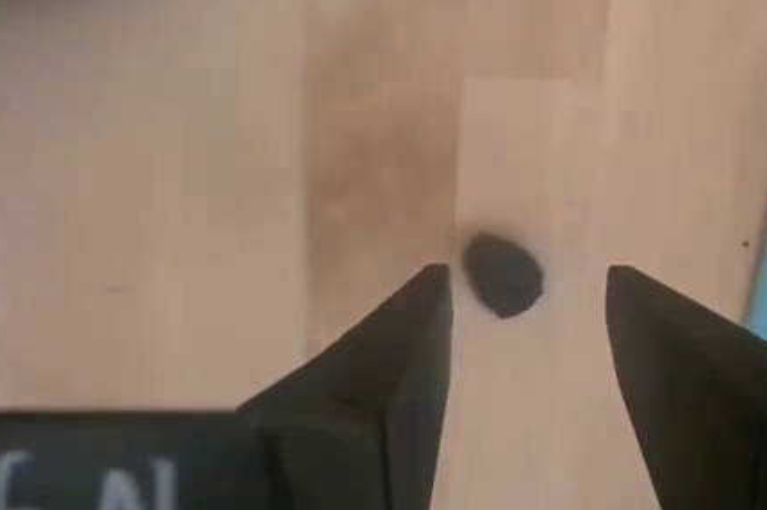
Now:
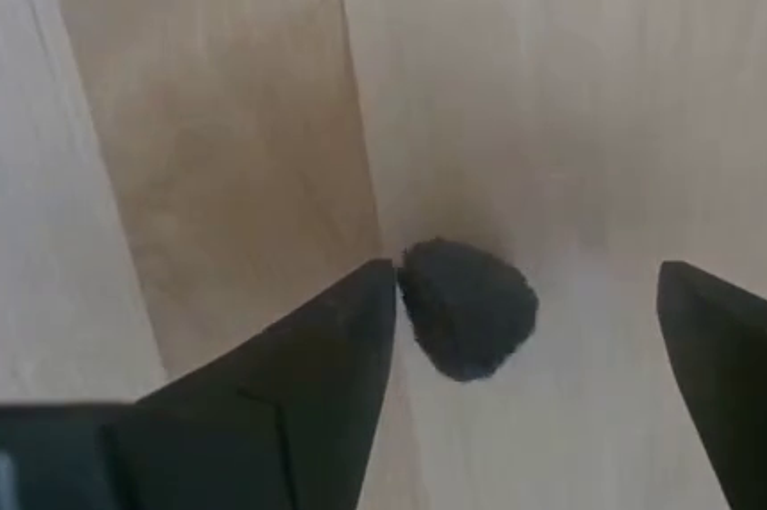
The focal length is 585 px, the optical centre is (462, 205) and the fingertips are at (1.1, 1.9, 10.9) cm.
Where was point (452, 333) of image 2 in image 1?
[499, 288]
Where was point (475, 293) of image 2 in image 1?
[514, 267]
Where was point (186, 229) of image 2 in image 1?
[345, 214]
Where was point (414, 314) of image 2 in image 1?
[471, 273]
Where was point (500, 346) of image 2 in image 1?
[520, 302]
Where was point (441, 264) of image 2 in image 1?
[490, 248]
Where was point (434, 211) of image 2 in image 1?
[490, 220]
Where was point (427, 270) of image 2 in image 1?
[481, 250]
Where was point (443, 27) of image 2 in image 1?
[514, 121]
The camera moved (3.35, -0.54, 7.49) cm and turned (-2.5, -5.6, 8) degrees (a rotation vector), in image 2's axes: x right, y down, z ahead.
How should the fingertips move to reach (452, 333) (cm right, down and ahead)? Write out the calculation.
Same point in image 1: (499, 288)
Lens distortion: small
Corrected for the turn = (499, 288) rotated by (2.5, 5.6, -8) degrees = (566, 253)
Parallax in x = 566 - 452 = 114 px
Pixels from centre = 566 - 462 = 104 px
Depth = (focal length * move right - pixels from centre * move ahead) / parallax = (585 * 3.35 - 104 * 7.49) / 114 = (1959.75 - 778.96) / 114 = 1180.79 / 114 = 10.4 cm
Right of the camera = (x - centre x) * depth / focal length = (452 - 462) * 10.4 / 585 = -0.2 cm
Down from the camera = (y - centre y) * depth / focal length = (333 - 205) * 10.4 / 585 = 2.3 cm
Offset = (right, down, depth) - fingertips = (-0.2, 2.3, 10.4) - (1.1, 1.9, 10.9) = (-1.3, 0.4, -0.5) cm
Would the fingertips close on that exact spot? yes
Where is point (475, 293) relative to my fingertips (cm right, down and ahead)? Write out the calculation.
Same point in image 1: (514, 267)
Lens distortion: small
Corrected for the turn = (514, 267) rotated by (2.5, 5.6, -8) degrees = (578, 230)
Parallax in x = 578 - 475 = 103 px
Pixels from centre = 578 - 462 = 116 px
Depth = (focal length * move right - pixels from centre * move ahead) / parallax = (585 * 3.35 - 116 * 7.49) / 103 = (1959.75 - 868.84) / 103 = 1090.91 / 103 = 10.6 cm
Right of the camera = (x - centre x) * depth / focal length = (475 - 462) * 10.6 / 585 = 0.2 cm
Down from the camera = (y - centre y) * depth / focal length = (293 - 205) * 10.6 / 585 = 1.6 cm
Offset = (right, down, depth) - fingertips = (0.2, 1.6, 10.6) - (1.1, 1.9, 10.9) = (-0.9, -0.3, -0.3) cm
Would the fingertips close on that exact spot? yes
